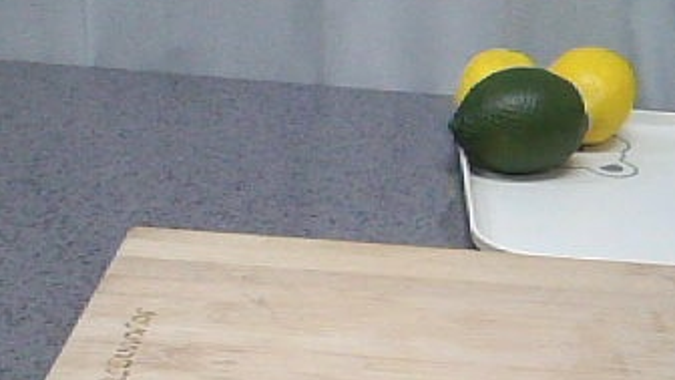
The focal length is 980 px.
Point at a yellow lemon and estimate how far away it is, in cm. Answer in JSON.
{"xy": [605, 75], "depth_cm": 66.7}
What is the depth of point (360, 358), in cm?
41.0
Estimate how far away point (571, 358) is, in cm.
42.3
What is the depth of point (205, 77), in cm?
79.2
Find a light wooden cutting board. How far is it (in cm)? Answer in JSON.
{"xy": [226, 364], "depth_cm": 39.8}
